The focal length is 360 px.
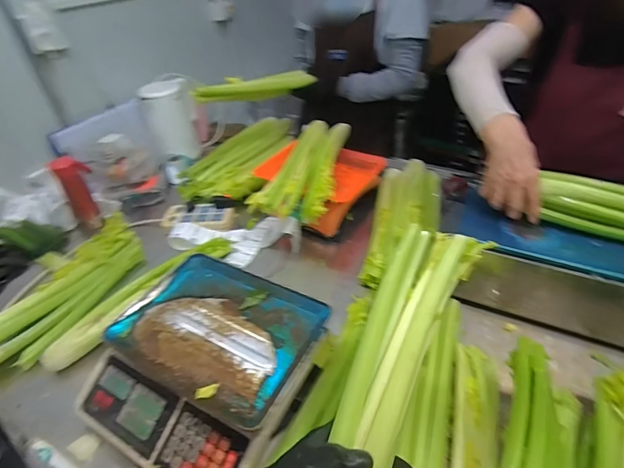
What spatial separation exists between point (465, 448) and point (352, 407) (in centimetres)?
26.3

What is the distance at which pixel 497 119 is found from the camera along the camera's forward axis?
2.121ft

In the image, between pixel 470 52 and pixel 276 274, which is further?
pixel 276 274

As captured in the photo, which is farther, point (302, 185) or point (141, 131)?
point (141, 131)

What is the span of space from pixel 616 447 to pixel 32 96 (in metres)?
1.431

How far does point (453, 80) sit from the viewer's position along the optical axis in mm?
741

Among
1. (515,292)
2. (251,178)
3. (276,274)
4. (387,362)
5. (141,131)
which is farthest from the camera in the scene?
(141,131)

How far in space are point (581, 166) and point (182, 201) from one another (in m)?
1.091

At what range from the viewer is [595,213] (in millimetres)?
615

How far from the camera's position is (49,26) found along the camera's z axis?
90.3 cm

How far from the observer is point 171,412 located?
0.537m

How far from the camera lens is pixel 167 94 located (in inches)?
45.09

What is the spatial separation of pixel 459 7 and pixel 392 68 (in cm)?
157.1

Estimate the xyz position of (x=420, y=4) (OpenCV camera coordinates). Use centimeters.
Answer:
(30.0, -63.7, 100.9)

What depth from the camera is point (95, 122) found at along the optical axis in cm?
107.6

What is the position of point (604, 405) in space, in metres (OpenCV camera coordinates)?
(0.417, 0.246, 0.521)

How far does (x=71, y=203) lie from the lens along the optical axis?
0.967m

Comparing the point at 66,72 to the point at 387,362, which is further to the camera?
the point at 66,72

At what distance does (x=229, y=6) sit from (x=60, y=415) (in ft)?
4.509

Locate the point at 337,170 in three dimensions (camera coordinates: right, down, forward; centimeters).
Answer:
(6.8, -16.9, 96.7)

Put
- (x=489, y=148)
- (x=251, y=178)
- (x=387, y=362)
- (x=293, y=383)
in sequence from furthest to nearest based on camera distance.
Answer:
(x=251, y=178) > (x=489, y=148) > (x=293, y=383) > (x=387, y=362)

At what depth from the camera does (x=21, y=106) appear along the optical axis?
0.971m

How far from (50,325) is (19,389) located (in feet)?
0.431
